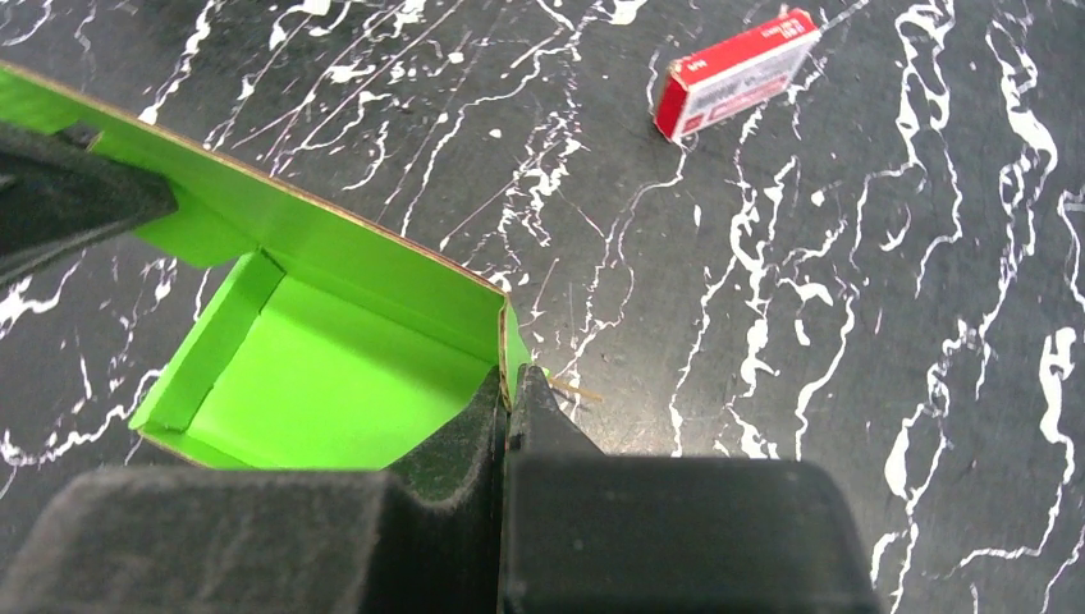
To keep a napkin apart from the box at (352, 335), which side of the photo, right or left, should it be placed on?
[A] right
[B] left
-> A
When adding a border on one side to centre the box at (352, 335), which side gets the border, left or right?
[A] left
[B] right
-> A
